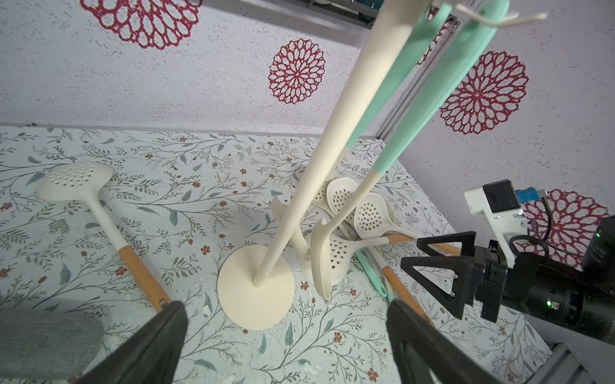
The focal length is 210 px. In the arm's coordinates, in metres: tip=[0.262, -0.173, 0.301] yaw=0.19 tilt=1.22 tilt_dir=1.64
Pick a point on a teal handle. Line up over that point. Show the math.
Teal handle: pixel (458, 60)
Going straight down, the gripper lands at: (231, 370)
Gap right in the picture ≈ 0.061 m
Gap up in the picture ≈ 0.092 m
Picture right, in the arm's axes = (cos(yaw), sin(yaw)) = (cos(0.19), sin(0.19)) = (0.982, 0.189)
Picture up, in the arm's axes = (-sin(yaw), cos(yaw)) = (-0.189, 0.982)
Move = gap right × picture right + gap up × picture up = 0.061 × (0.982, 0.189) + 0.092 × (-0.189, 0.982) = (0.043, 0.102) m
Goal = tip + move = (0.262, -0.173) + (0.043, 0.102) = (0.305, -0.071) m
Distance to move = √(0.043² + 0.102²) = 0.111 m
Already lined up (within 0.02 m)? 0.111 ≥ 0.02, so no
